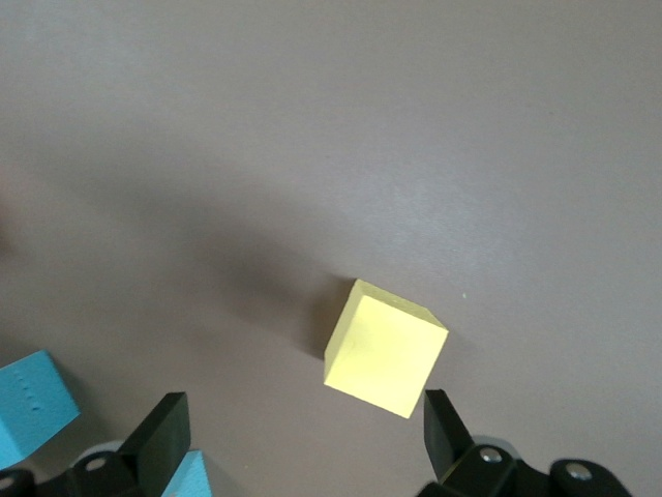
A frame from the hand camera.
Q: is the robot hand on the right or left of the yellow cube located at (387, 341) in this shot?
A: left
Q: Imagine someone sliding the yellow cube located at (387, 341) over to the light blue cube located at (37, 406). Right or left, in the image?
A: left
Q: Does forward motion of 6 cm put the gripper's fingertips on the far side of the point level with the yellow cube located at (387, 341)? Return a boolean.
A: false
